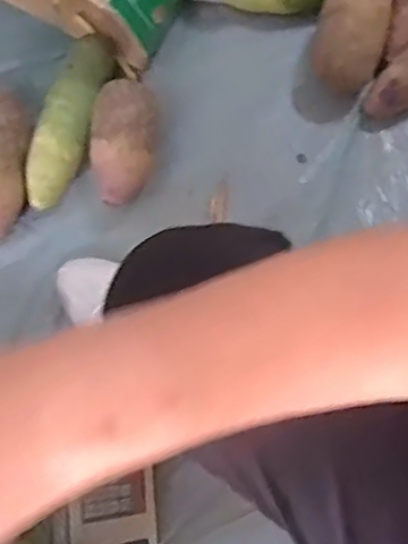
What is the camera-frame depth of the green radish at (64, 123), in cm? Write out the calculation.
Opposite edges: (95, 35), (37, 212)
True span across the line of sight ≈ 21.7 cm
Span in the image = √((95 − 37)² + (212 − 35)²) = 186 px
Focal length ≈ 660 px
Depth = focal length × true span / span in the image = 660 × 21.7 / 186 = 77.0 cm
